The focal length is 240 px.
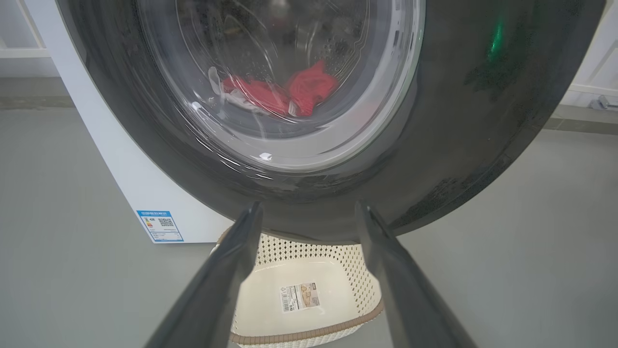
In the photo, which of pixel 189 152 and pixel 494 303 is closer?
pixel 189 152

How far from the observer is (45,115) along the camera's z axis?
927 mm

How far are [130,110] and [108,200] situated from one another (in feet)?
1.618

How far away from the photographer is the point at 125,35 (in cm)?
26.0

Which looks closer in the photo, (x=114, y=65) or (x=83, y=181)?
(x=114, y=65)

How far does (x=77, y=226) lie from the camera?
580 mm

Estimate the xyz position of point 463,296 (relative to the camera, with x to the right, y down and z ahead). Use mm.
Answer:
(354, 250, 532)

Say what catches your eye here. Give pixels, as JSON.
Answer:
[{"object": "door", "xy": [459, 145]}]

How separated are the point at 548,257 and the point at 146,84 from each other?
3.239 ft

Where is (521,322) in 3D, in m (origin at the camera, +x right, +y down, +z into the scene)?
(0.462, 0.294, 0.493)

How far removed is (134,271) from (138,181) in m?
0.231

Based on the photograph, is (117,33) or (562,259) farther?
(562,259)

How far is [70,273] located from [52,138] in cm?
64.4

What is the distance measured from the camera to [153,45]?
0.288m

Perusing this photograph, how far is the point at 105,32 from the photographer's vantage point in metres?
0.247

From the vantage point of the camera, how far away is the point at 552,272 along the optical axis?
0.591 m

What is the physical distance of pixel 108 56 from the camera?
0.260 m

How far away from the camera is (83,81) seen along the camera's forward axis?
0.296 meters
